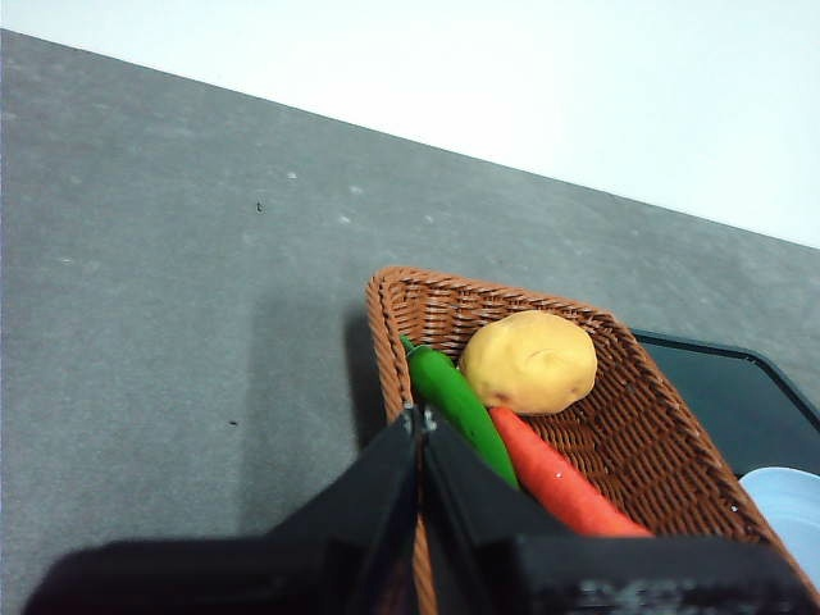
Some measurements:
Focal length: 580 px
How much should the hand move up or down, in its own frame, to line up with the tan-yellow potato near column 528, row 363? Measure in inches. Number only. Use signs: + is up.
-3
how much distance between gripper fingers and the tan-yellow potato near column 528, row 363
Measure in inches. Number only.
8
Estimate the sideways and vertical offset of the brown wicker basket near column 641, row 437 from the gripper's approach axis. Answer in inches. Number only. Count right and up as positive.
+5, -5
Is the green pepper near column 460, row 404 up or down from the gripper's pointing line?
down
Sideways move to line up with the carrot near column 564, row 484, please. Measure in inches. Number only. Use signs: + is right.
+3
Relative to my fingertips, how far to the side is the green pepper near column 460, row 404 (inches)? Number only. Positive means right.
+1
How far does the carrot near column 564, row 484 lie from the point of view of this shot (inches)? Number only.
12
